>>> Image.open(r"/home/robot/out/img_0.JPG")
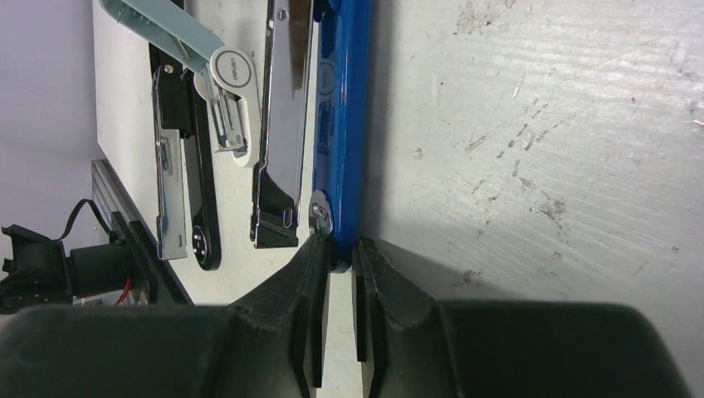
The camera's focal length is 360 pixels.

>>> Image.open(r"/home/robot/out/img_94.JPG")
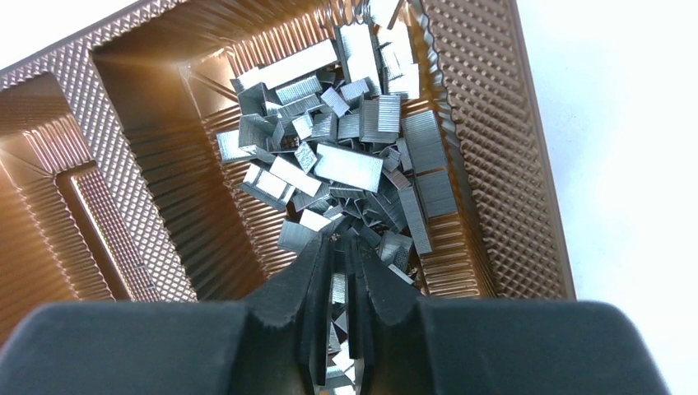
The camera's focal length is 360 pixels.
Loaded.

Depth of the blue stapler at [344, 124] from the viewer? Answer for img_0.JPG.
roughly 5.3 inches

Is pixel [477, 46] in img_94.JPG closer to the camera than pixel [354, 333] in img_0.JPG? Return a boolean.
true

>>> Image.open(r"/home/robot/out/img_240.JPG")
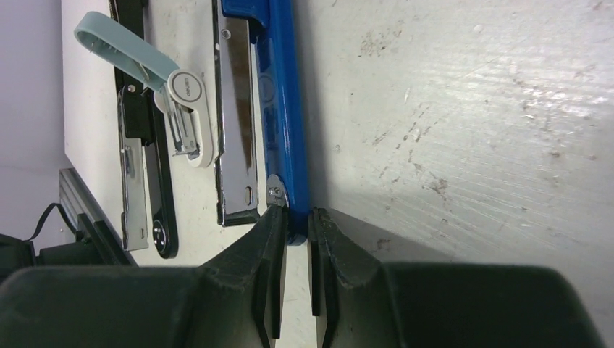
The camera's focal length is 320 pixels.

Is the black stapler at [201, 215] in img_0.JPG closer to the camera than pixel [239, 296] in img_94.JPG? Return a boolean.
false

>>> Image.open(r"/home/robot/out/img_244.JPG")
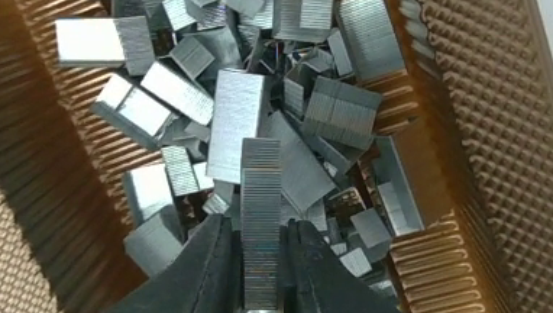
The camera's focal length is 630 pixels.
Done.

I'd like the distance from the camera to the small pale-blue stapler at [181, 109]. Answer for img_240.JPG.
roughly 8.5 inches

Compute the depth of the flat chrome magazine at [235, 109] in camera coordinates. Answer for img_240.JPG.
roughly 6.0 inches

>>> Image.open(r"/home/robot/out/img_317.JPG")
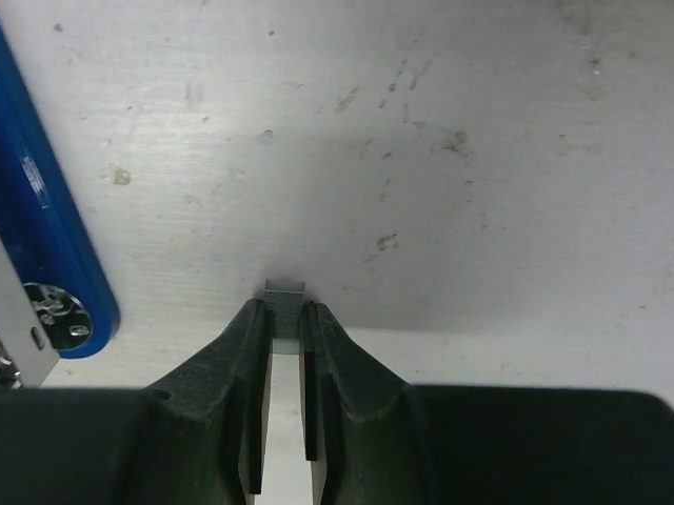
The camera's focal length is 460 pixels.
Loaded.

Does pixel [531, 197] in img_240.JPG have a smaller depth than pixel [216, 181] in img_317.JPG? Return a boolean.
true

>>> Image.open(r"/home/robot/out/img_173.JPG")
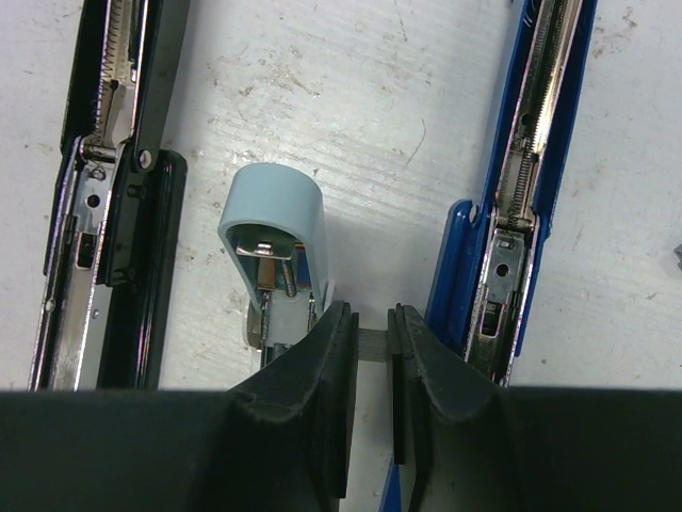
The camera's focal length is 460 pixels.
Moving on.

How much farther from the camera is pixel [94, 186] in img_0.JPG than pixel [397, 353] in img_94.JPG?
24.4 inches

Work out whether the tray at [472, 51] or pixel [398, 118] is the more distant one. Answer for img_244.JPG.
pixel [398, 118]

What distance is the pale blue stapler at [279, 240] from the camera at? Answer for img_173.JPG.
roughly 4.5 inches

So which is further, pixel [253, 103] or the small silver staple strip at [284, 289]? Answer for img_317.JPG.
the small silver staple strip at [284, 289]

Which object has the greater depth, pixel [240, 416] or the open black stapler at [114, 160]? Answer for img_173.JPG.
the open black stapler at [114, 160]

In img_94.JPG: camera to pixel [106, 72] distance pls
roughly 4.4 inches

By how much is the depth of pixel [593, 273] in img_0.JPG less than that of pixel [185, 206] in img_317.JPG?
1.4 inches

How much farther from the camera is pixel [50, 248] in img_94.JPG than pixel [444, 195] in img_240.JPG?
2.7 inches

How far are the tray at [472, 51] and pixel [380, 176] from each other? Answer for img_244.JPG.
roughly 2.1 inches

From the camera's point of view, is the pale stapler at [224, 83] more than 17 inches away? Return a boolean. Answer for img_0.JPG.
false

